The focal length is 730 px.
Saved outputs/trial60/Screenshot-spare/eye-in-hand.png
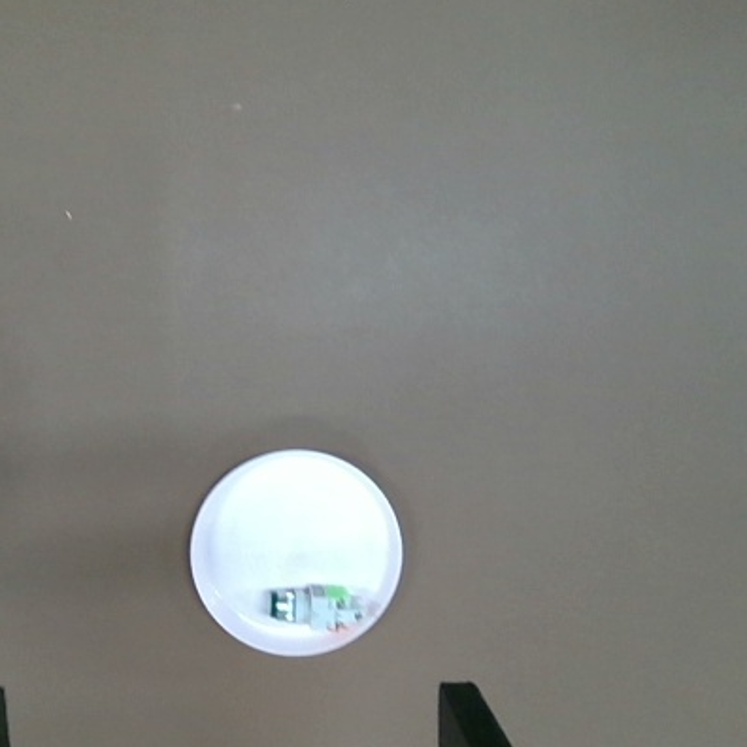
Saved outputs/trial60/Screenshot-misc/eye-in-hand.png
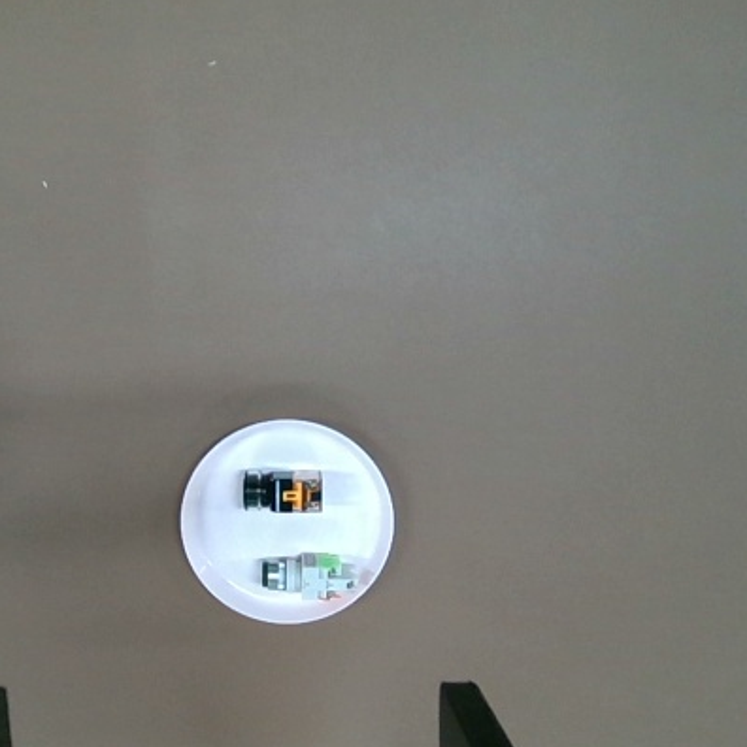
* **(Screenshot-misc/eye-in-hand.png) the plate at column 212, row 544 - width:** 19 cm
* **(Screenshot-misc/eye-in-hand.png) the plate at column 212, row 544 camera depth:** 65 cm
